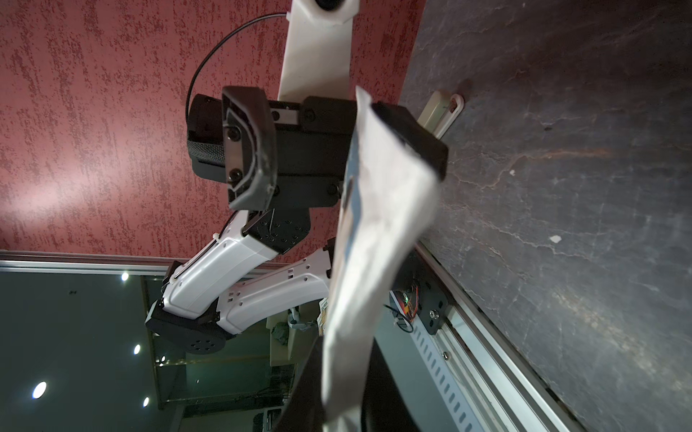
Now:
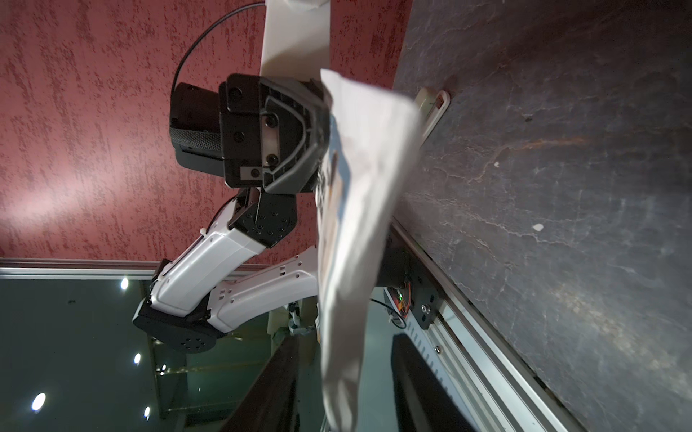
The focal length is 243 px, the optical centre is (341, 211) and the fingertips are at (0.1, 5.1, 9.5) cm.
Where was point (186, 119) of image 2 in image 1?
[202, 131]
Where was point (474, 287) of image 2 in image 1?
[485, 295]
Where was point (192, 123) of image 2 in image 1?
[208, 135]
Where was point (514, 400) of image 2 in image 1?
[524, 410]
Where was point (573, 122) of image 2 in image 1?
[596, 134]
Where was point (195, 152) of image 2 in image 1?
[211, 163]
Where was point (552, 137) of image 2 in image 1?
[573, 148]
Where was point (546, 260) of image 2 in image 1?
[563, 272]
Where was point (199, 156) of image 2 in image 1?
[214, 166]
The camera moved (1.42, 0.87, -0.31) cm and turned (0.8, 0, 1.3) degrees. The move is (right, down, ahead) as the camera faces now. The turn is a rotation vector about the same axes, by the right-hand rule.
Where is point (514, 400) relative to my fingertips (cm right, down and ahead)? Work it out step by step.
Match in image 1: (524, 410)
Lens distortion: small
Corrected for the turn = (524, 410) rotated by (-0.8, 0, -1.3) degrees = (531, 411)
Parallax in x = 531 - 514 = 17 px
Pixels from centre = 531 - 341 = 190 px
Depth = (focal length · move right - pixels from centre · move ahead) / parallax = (243 · 1.42 - 190 · (-0.31)) / 17 = (345.06 - (-58.9)) / 17 = 403.96 / 17 = 23.8 cm
Right of the camera ≈ 16.9 cm
Down from the camera ≈ 17.3 cm
Offset = (right, down, depth) - fingertips = (16.9, 17.3, 23.8) - (0.1, 5.1, 9.5) = (16.8, 12.2, 14.3) cm
Between the fingers? no
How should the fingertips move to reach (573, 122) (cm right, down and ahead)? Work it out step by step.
Match in image 1: (596, 134)
Lens distortion: small
Corrected for the turn = (596, 134) rotated by (-0.8, 0, -1.3) degrees = (593, 132)
Parallax in x = 593 - 573 = 20 px
Pixels from centre = 593 - 341 = 252 px
Depth = (focal length · move right - pixels from centre · move ahead) / parallax = (243 · 1.42 - 252 · (-0.31)) / 20 = (345.06 - (-78.12)) / 20 = 423.18 / 20 = 21.2 cm
Right of the camera ≈ 20.3 cm
Down from the camera ≈ -7.2 cm
Offset = (right, down, depth) - fingertips = (20.3, -7.2, 21.2) - (0.1, 5.1, 9.5) = (20.2, -12.3, 11.7) cm
Between the fingers? no
